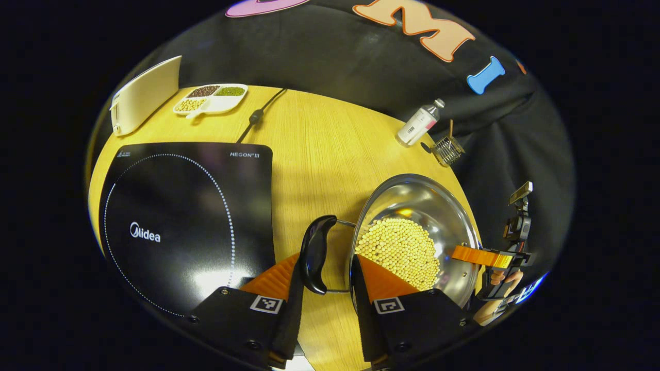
Prompt: What's the distance from my viewpoint to point (413,215)? [centimeters]
Response: 23.6 cm or so.

Prompt: Which one is less deep in the scene, point (409,263) or point (248,107)?
Response: Point (409,263), it seems.

Prompt: Out of point (237,105) and point (226,166), which is closer in?
Response: Point (226,166) is in front.

Prompt: what is distance of point (409,81) to the camera
[centimeters]
Response: The depth is 35.3 cm.

Prompt: What's the straight distance from point (237,105) over to point (248,107)? [centimeters]
Response: About 2.7 cm apart.

Prompt: is point (366,101) further away than 30 cm from cam
Write 1 for yes and 0 for no.
Response: 1

